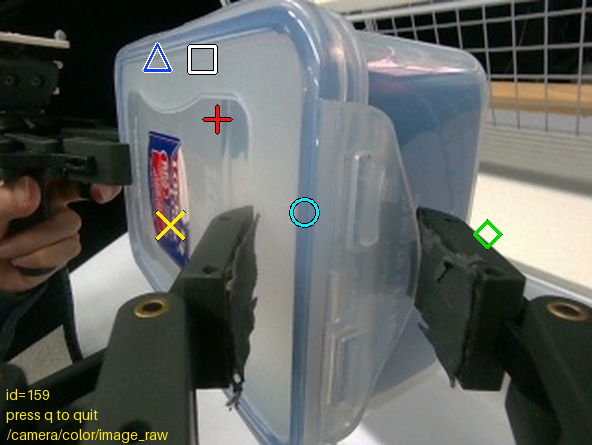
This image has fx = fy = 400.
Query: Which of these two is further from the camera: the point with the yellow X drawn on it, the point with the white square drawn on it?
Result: the point with the yellow X drawn on it
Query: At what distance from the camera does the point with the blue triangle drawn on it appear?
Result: approximately 0.182 m
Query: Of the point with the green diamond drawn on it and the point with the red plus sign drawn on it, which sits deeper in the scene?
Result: the point with the green diamond drawn on it
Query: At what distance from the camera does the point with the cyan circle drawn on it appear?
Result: approximately 0.087 m
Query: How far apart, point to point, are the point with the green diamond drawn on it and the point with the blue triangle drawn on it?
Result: approximately 0.256 m
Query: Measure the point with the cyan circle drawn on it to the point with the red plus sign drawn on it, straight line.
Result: approximately 0.066 m
